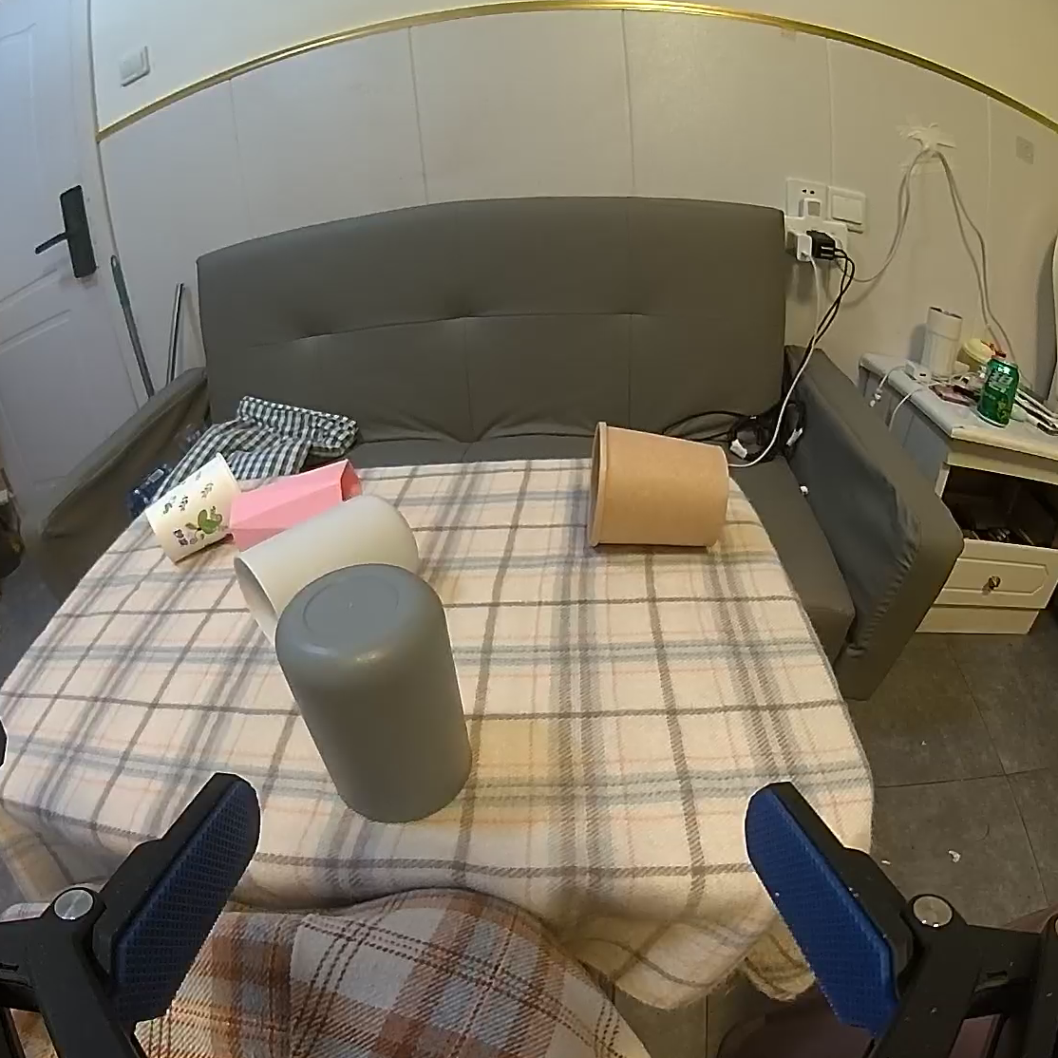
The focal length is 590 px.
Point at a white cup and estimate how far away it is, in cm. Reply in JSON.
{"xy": [326, 549], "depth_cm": 32.7}
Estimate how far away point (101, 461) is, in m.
0.856
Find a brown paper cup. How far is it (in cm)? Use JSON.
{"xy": [658, 487], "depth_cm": 36.0}
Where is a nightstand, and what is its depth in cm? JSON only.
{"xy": [999, 505], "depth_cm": 97.4}
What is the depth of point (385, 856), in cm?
23.8
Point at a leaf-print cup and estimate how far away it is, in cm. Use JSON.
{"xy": [191, 519], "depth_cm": 42.1}
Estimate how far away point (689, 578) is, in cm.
38.0
